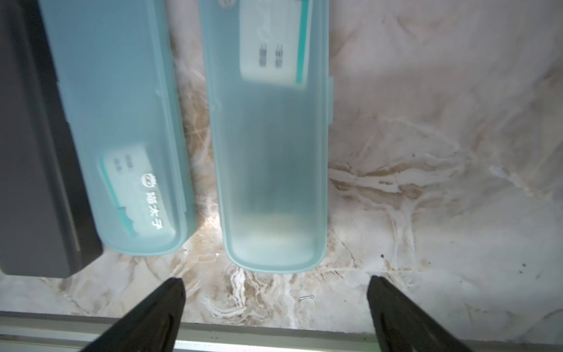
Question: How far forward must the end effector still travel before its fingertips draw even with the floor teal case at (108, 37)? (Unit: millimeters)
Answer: Roughly 82 mm.

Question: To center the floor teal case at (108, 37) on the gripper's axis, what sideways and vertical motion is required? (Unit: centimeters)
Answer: Left 10.6 cm / up 10.5 cm.

